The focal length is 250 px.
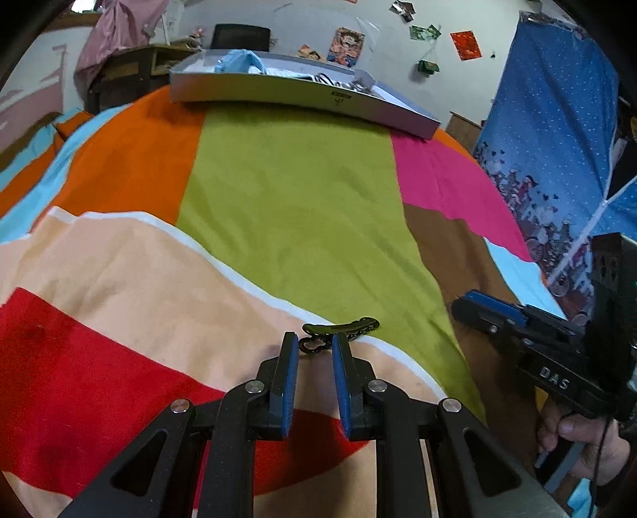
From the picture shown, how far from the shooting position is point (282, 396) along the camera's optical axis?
75 mm

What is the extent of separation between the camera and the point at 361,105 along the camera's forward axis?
0.225m

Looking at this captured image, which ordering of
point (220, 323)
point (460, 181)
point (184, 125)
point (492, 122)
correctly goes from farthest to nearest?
point (492, 122)
point (460, 181)
point (184, 125)
point (220, 323)

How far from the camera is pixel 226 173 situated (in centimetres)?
18.7

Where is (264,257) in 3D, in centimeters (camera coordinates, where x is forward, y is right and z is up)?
(16.7, -3.4, 1.3)

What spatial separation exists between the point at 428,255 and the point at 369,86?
0.207 meters

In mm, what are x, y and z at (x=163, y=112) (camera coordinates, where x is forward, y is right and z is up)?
(178, -159, 172)

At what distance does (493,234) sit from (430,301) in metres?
0.210

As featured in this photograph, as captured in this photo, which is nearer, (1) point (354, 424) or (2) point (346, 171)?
(1) point (354, 424)

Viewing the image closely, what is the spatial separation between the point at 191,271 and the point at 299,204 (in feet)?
0.358

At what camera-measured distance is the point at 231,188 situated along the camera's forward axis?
0.601 feet

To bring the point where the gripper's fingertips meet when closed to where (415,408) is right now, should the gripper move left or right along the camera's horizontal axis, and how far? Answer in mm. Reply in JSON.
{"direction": "right", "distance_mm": 36}

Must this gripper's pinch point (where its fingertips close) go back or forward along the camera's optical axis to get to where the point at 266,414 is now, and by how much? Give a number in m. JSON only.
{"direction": "back", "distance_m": 0.060}

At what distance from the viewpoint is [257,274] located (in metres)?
0.157

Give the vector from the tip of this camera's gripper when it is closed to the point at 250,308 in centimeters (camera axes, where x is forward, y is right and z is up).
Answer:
(0.7, -3.7, 1.7)

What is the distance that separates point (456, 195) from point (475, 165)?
0.499ft

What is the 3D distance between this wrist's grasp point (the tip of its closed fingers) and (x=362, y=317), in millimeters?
44

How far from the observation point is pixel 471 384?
144mm

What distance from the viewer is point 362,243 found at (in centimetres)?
20.9

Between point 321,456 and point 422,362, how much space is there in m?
0.100

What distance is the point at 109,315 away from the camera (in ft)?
0.299

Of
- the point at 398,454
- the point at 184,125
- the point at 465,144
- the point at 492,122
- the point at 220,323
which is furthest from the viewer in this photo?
the point at 465,144

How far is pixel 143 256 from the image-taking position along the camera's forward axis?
0.387 ft

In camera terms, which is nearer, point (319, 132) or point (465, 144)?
point (319, 132)

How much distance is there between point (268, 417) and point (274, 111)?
0.271 m

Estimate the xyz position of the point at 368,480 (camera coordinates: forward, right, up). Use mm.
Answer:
(79, 24, -91)

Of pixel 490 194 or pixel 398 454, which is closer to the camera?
pixel 398 454
